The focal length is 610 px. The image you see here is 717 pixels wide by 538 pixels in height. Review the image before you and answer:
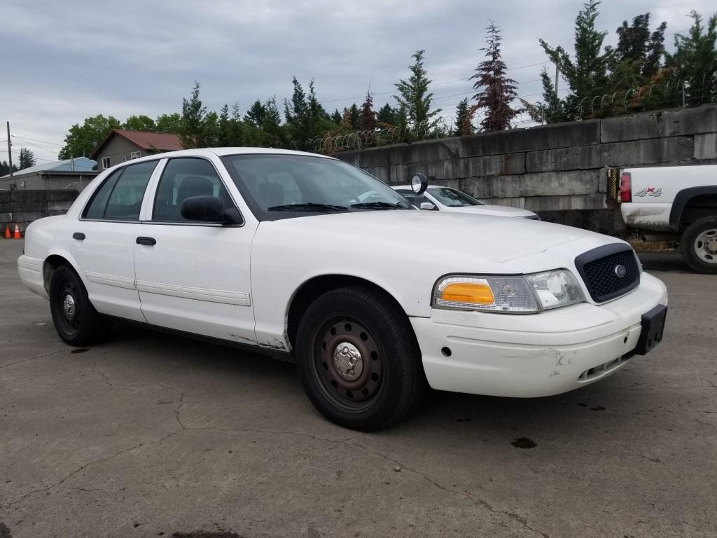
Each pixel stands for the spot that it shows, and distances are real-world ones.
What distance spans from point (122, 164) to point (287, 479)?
10.9 ft

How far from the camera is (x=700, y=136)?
9633 millimetres

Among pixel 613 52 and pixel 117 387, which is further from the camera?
pixel 613 52

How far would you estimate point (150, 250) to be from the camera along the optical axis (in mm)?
4066

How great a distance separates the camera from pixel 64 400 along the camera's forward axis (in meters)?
3.77

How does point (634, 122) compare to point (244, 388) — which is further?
point (634, 122)

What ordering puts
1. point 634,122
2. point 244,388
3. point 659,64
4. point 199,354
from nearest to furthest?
point 244,388 < point 199,354 < point 634,122 < point 659,64

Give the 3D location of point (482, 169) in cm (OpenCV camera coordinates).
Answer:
(248, -199, 1212)

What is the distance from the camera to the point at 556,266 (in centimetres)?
278

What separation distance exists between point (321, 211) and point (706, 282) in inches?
223

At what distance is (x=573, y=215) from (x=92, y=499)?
995 centimetres

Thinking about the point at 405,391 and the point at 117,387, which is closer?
the point at 405,391

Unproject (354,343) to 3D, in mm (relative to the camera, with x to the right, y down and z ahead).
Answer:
(-19, 377, 3064)

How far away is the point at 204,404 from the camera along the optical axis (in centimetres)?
364

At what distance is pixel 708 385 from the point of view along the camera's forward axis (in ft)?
12.1

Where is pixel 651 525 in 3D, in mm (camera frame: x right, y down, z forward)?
(1074, 938, 2225)

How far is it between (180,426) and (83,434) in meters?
0.50

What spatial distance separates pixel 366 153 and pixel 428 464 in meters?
11.8

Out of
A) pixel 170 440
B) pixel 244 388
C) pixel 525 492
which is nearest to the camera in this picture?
pixel 525 492

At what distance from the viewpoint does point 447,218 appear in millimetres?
3648

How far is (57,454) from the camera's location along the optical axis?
9.78ft

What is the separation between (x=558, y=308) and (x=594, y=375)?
1.25 ft

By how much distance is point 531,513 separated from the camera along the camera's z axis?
2334mm
